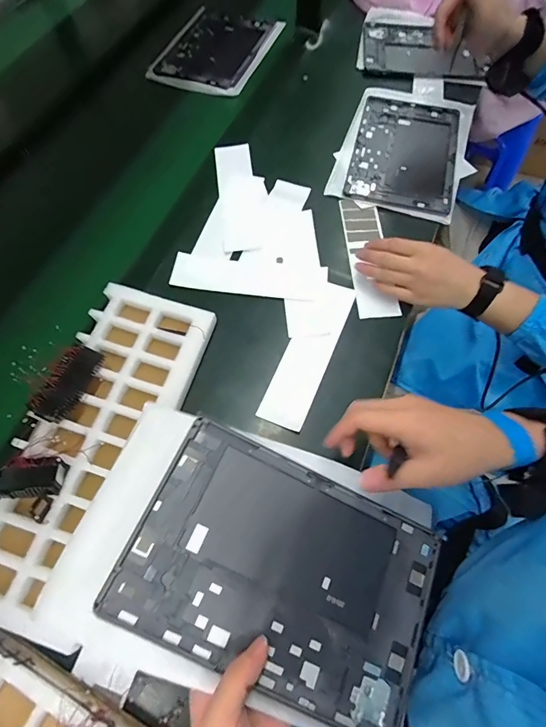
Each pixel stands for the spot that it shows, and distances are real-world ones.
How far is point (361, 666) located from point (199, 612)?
140mm

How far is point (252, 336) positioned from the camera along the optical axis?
48.9 cm

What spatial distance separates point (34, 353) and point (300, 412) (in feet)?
1.043

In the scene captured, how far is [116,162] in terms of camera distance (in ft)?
2.281

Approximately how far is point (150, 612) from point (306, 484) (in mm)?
159

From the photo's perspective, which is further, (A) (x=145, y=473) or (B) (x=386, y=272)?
(B) (x=386, y=272)

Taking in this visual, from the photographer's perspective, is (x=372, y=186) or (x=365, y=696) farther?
(x=372, y=186)

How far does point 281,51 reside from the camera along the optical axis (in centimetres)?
74.9

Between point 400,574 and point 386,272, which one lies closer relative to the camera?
point 400,574

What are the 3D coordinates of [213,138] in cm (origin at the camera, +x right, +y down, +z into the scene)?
(-10.8, -40.9, 69.4)

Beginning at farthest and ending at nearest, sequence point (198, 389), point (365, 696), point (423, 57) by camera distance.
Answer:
1. point (423, 57)
2. point (198, 389)
3. point (365, 696)

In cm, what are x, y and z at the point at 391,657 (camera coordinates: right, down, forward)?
(9.9, 24.6, 31.9)

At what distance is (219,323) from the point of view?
0.485 m

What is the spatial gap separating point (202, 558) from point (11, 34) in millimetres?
1234

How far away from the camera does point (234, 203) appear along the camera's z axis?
59.3cm

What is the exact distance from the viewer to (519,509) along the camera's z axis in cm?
34.1

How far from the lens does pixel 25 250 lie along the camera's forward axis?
0.679m

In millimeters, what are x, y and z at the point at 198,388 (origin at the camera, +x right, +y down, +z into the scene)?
(-89, 30, 457)

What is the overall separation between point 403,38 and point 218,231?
2.005ft

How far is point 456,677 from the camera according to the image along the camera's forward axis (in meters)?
0.288

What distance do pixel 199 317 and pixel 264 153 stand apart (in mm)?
329

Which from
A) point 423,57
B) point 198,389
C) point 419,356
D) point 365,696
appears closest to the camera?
point 365,696

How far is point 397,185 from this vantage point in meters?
0.605
